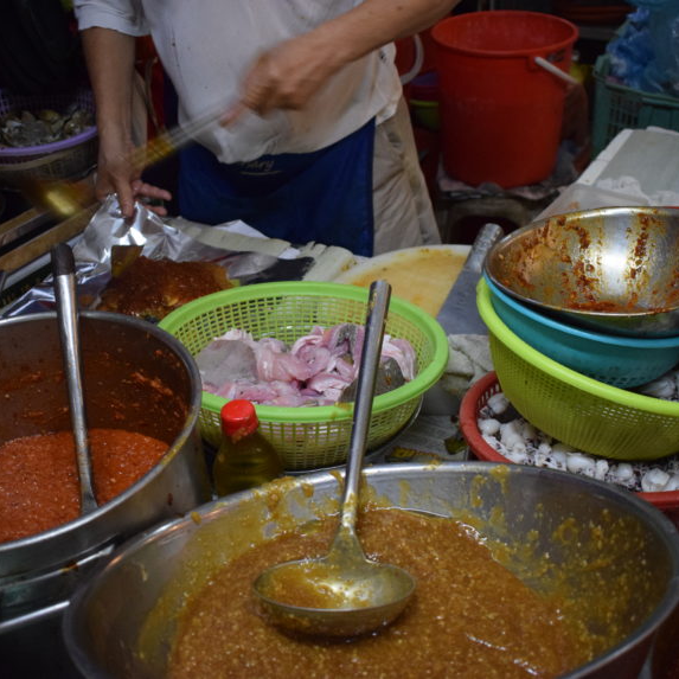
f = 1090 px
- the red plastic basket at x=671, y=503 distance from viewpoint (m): 1.06
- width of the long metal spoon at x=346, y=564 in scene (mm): 132
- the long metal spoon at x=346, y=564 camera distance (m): 0.97
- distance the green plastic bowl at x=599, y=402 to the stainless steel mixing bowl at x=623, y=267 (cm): 22
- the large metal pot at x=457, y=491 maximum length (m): 0.53
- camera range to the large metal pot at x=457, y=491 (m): 1.01
